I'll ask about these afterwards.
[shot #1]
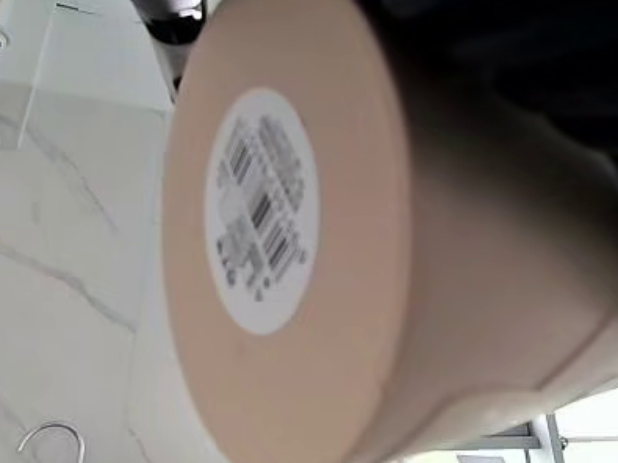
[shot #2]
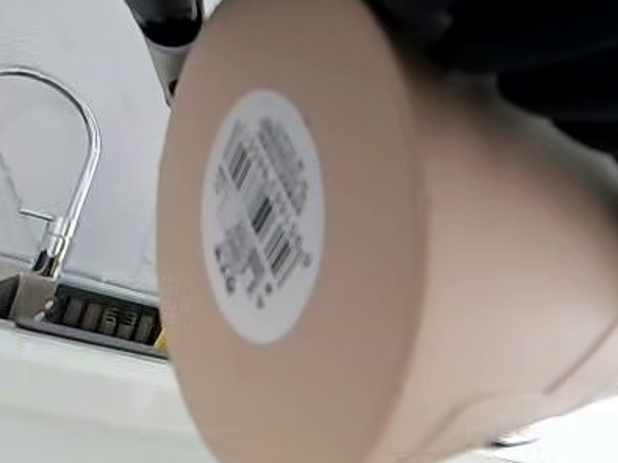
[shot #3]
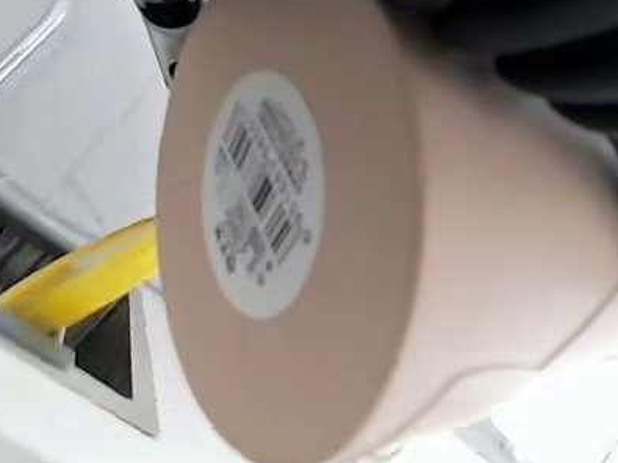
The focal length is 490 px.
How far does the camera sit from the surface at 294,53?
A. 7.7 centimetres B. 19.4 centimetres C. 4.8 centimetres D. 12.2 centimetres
A. 7.7 centimetres
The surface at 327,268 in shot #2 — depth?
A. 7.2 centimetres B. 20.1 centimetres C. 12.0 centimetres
A. 7.2 centimetres
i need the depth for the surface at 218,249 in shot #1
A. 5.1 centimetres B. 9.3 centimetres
B. 9.3 centimetres
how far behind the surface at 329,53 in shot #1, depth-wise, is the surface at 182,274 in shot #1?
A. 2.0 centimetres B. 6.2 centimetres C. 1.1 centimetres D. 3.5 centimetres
D. 3.5 centimetres
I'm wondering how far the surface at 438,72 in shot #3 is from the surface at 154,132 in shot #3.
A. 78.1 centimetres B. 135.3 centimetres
A. 78.1 centimetres
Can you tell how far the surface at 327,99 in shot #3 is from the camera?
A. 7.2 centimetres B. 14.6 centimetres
A. 7.2 centimetres
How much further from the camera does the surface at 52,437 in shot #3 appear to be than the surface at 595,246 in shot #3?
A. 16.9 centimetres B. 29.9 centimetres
A. 16.9 centimetres
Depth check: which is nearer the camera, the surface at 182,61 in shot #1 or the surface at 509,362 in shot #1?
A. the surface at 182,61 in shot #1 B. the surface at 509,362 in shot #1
B. the surface at 509,362 in shot #1
